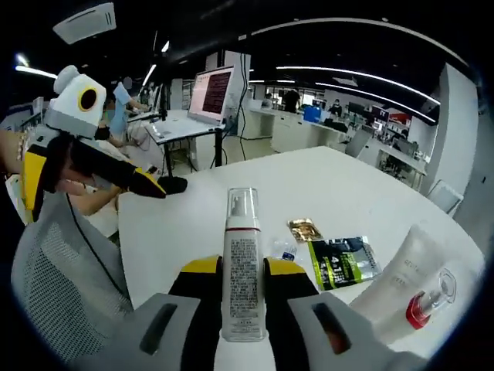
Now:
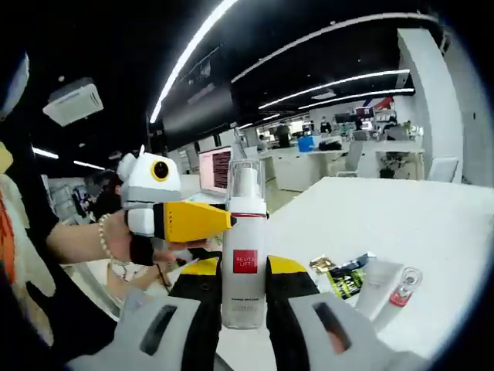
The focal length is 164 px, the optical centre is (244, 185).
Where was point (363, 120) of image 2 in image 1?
[376, 120]
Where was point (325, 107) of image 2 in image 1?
[342, 92]
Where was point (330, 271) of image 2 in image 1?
[314, 243]
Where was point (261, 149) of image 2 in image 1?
[265, 105]
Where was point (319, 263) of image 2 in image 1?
[302, 228]
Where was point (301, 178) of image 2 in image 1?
[297, 144]
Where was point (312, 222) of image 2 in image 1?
[301, 179]
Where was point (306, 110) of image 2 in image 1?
[322, 88]
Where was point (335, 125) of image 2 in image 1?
[345, 113]
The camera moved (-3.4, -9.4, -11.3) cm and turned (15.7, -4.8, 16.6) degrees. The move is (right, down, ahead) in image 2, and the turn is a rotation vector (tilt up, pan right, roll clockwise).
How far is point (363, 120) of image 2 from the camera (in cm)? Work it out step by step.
Match in image 1: (376, 120)
Lens distortion: too large to triangulate
Depth by eye ≈ 370.1 cm
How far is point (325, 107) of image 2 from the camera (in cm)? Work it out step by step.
Match in image 1: (342, 92)
Lens distortion: too large to triangulate
Depth by eye ≈ 513.3 cm
